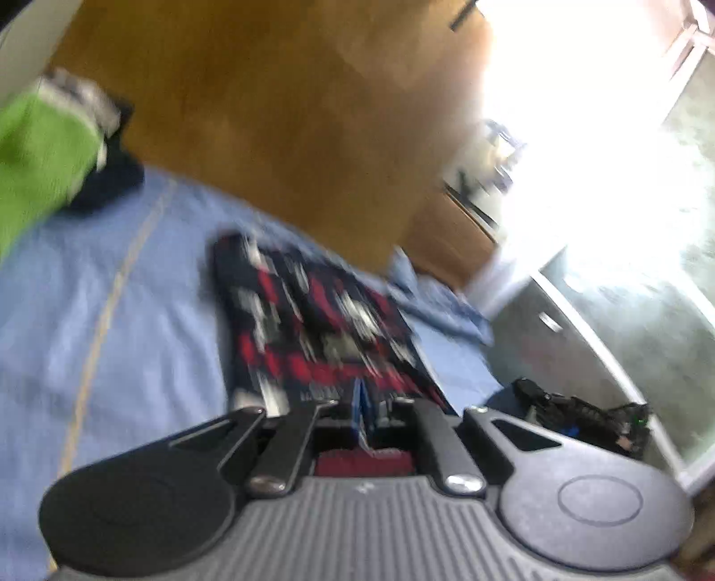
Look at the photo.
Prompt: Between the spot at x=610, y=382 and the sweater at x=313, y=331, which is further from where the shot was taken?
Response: the spot at x=610, y=382

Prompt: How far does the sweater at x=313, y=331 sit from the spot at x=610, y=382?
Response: 68.9 centimeters

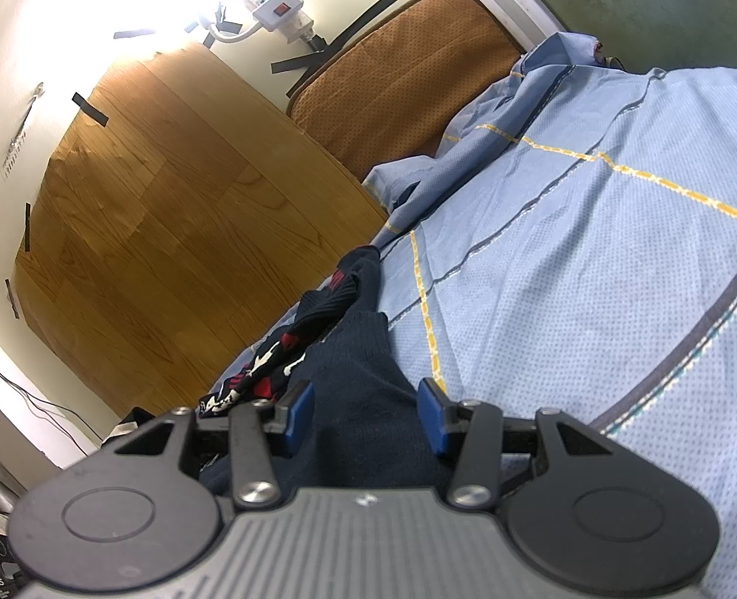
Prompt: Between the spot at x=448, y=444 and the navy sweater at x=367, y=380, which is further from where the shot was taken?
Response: the navy sweater at x=367, y=380

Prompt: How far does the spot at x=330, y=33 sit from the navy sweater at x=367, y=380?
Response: 51.3 centimeters

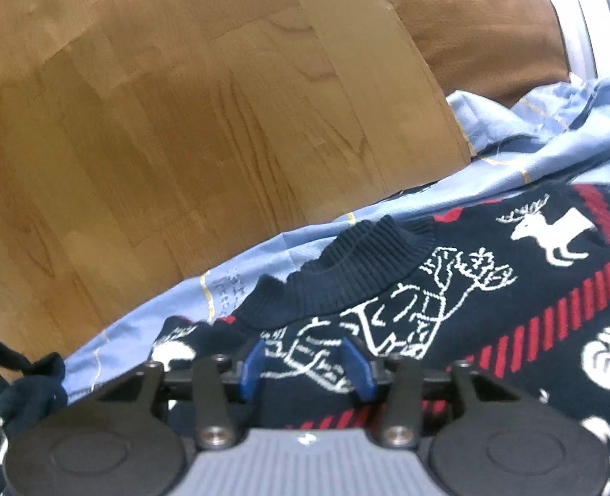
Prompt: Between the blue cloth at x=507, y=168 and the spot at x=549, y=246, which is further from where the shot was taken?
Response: the blue cloth at x=507, y=168

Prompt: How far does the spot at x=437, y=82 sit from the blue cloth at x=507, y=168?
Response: 10.0 centimeters

